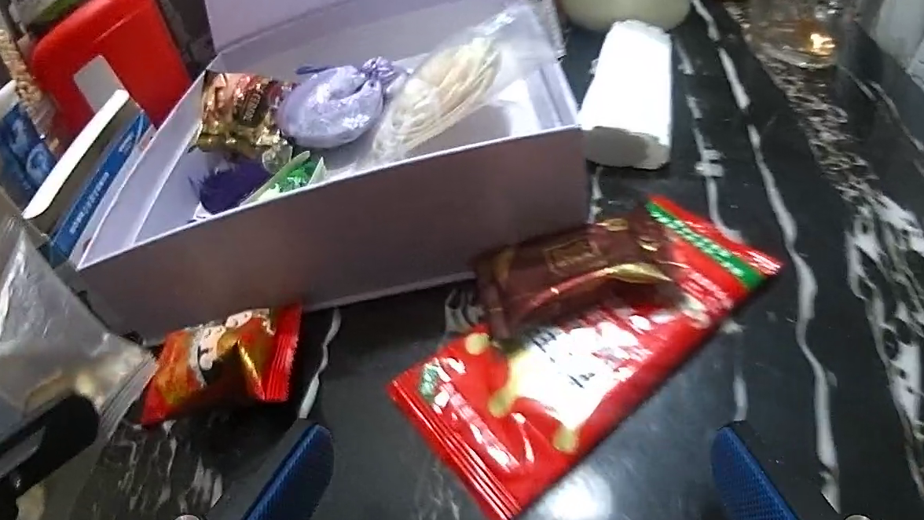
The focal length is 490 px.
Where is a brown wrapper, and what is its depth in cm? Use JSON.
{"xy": [530, 283], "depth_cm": 15.7}
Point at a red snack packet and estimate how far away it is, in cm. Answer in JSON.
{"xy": [238, 358], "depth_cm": 14.3}
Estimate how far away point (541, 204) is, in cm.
16.5
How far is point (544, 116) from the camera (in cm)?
22.0
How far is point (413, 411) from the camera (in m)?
0.151
